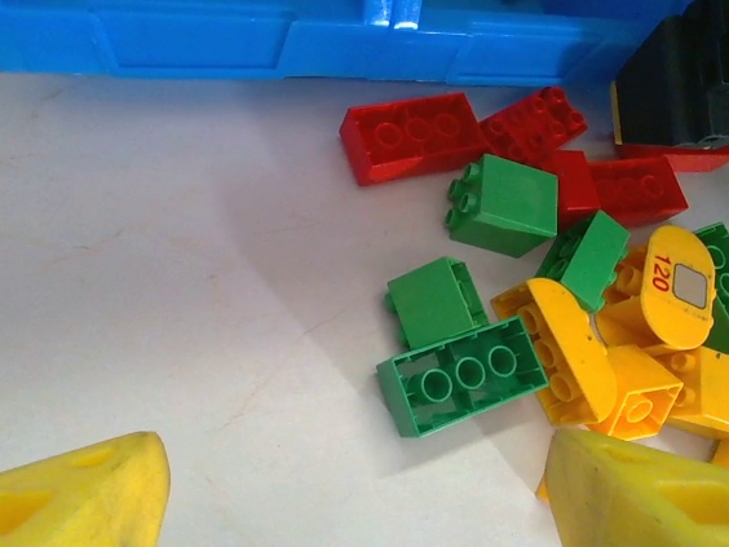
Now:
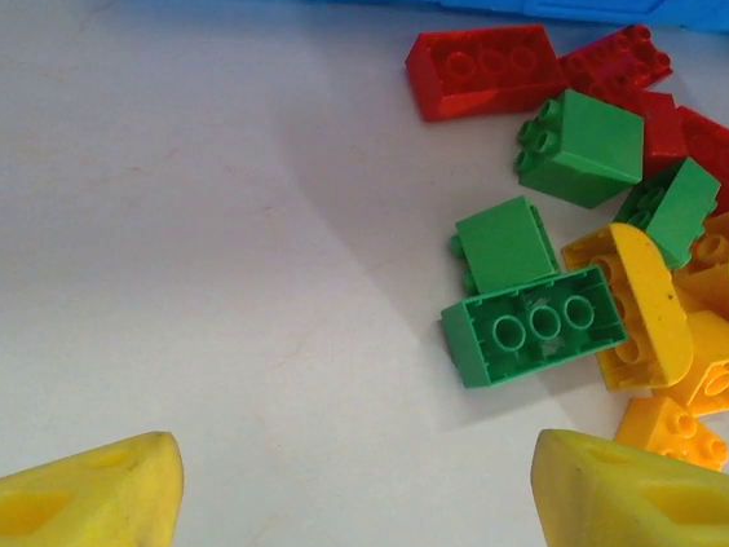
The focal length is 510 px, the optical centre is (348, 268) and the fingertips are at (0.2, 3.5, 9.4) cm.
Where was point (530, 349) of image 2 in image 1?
[461, 397]
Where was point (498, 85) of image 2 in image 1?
[423, 151]
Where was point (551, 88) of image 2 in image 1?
[473, 151]
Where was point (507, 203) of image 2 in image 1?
[431, 264]
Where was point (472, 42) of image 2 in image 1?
[398, 112]
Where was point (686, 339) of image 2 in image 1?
[609, 374]
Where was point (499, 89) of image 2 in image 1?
[424, 155]
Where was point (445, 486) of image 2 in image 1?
[385, 531]
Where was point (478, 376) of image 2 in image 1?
[409, 428]
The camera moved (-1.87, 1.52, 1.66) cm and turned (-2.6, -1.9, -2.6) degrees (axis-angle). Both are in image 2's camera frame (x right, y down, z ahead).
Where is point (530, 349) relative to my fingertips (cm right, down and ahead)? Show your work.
In image 1: (461, 397)
Lens distortion: small
Corrected for the turn = (461, 397) rotated by (2.6, 1.9, 2.6) degrees = (472, 379)
Disparity in x = 472 - 530 = -58 px
Pixels from centre = 472 - 348 = 124 px
Depth = (focal length * move right - pixels from centre * move ahead) / disparity = (510 * (-1.87) - 124 * 1.66) / (-58) = (-953.7 - 205.84) / (-58) = -1159.54 / (-58) = 20.0 cm
Right of the camera = (x - centre x) * depth / focal length = (530 - 348) * 20.0 / 510 = 7.1 cm
Down from the camera = (y - centre y) * depth / focal length = (349 - 268) * 20.0 / 510 = 3.2 cm
From the fingertips = (right, down, depth) - fingertips = (7.1, 3.2, 20.0) - (0.2, 3.5, 9.4) = (6.9, -0.3, 10.6) cm
Between the fingers? no
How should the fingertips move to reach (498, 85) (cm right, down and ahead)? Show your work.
In image 1: (423, 151)
Lens distortion: small
Corrected for the turn = (423, 151) rotated by (2.6, 1.9, 2.6) degrees = (447, 130)
Disparity in x = 447 - 498 = -51 px
Pixels from centre = 447 - 348 = 99 px
Depth = (focal length * move right - pixels from centre * move ahead) / disparity = (510 * (-1.87) - 99 * 1.66) / (-51) = (-953.7 - 164.34) / (-51) = -1118.04 / (-51) = 21.9 cm
Right of the camera = (x - centre x) * depth / focal length = (498 - 348) * 21.9 / 510 = 6.4 cm
Down from the camera = (y - centre y) * depth / focal length = (85 - 268) * 21.9 / 510 = -7.9 cm
From the fingertips = (right, down, depth) - fingertips = (6.4, -7.9, 21.9) - (0.2, 3.5, 9.4) = (6.2, -11.4, 12.5) cm
Between the fingers? no
